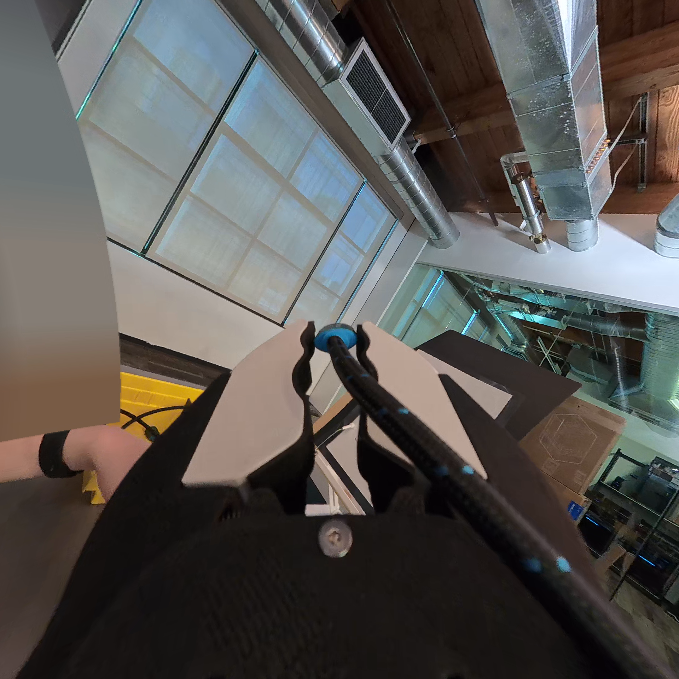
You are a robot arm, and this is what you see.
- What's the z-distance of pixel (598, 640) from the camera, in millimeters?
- 41 mm from the camera.
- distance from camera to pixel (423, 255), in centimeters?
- About 379.3 cm from the camera.
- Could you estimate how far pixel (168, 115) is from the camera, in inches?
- 90.7 in, roughly.
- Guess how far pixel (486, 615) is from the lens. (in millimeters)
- Pixel (486, 615) sits about 42 mm away.
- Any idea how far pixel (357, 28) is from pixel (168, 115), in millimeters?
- About 1759 mm.
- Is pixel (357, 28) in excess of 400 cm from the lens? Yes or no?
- No
